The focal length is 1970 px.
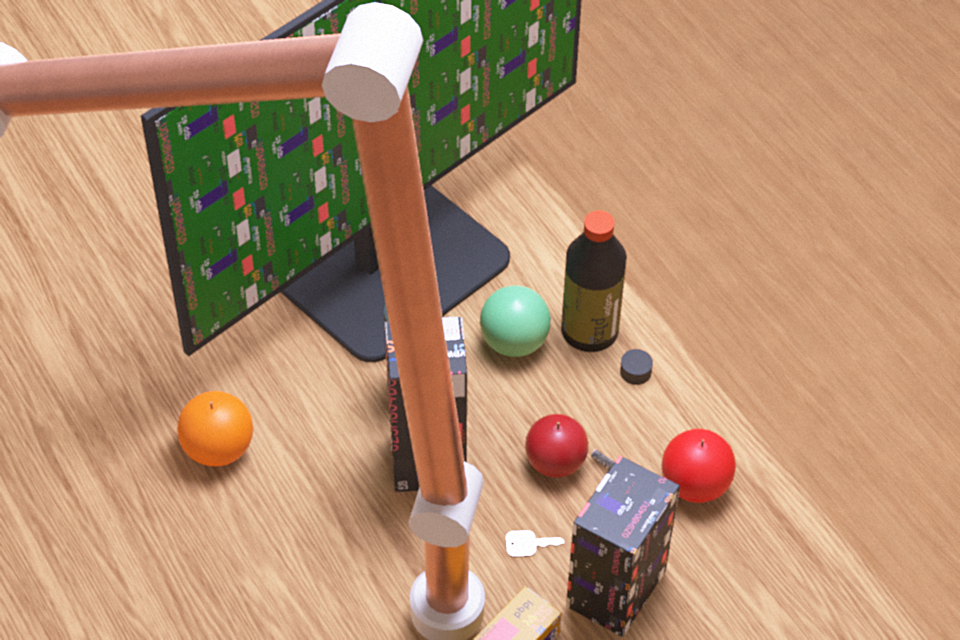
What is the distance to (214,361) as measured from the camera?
2072mm

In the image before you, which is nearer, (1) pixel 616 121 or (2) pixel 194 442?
(2) pixel 194 442

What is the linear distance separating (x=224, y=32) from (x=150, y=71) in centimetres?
97.9

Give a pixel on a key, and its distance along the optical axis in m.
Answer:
(527,543), 1.936 m

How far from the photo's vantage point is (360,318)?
209.6 centimetres

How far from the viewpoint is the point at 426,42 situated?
6.306 ft

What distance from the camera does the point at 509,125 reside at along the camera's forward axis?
213.6 cm

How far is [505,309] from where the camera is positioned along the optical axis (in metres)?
2.03

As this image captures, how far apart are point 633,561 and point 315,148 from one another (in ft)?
1.63

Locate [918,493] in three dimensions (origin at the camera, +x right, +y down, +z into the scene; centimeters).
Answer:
(64.4, 25.5, 290.0)

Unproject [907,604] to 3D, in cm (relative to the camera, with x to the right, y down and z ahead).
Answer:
(60.3, 40.1, 278.6)

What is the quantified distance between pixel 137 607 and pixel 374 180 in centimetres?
67.7

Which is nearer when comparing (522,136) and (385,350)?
(385,350)

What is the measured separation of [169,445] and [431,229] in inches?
15.13

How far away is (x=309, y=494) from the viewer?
6.469ft

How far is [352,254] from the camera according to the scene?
7.052 feet

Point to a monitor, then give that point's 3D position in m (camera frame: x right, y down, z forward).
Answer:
(304, 178), at (-0.170, -0.137, 1.910)

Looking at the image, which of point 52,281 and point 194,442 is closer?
point 194,442

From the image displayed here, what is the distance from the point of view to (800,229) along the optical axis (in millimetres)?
3209
